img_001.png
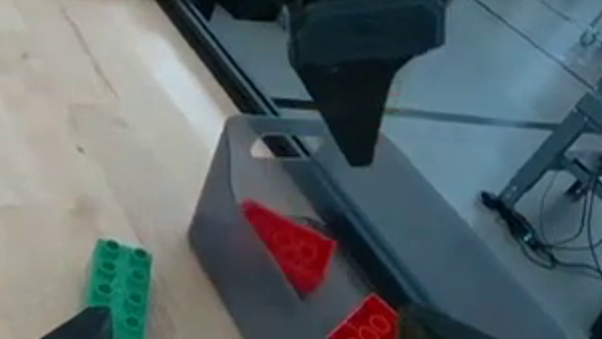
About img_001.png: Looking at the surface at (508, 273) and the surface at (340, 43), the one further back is the surface at (508, 273).
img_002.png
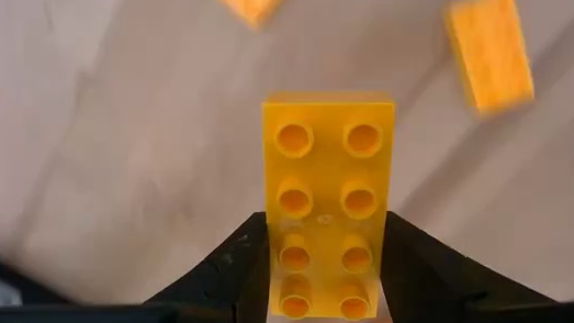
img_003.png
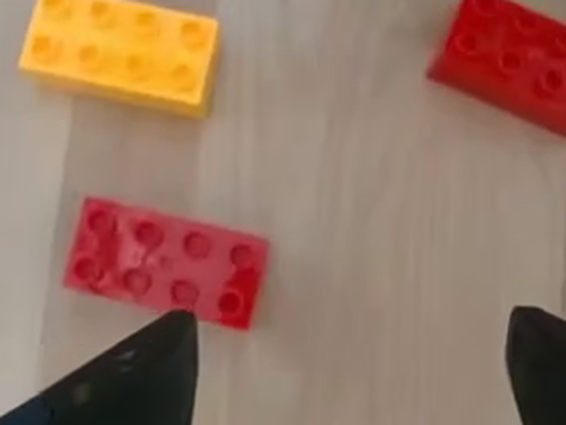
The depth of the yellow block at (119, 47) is 226 mm.
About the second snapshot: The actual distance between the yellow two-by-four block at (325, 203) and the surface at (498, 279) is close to 41 mm.
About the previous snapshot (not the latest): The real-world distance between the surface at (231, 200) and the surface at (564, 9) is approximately 248 mm.
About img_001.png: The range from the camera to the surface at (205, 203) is 381 mm.
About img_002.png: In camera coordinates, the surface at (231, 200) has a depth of 274 mm.
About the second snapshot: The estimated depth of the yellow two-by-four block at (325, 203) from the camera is 91 mm.
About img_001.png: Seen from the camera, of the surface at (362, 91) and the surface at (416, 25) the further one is the surface at (362, 91).
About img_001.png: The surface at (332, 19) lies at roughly 246 mm from the camera.
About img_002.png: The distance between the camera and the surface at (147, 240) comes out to 293 mm.
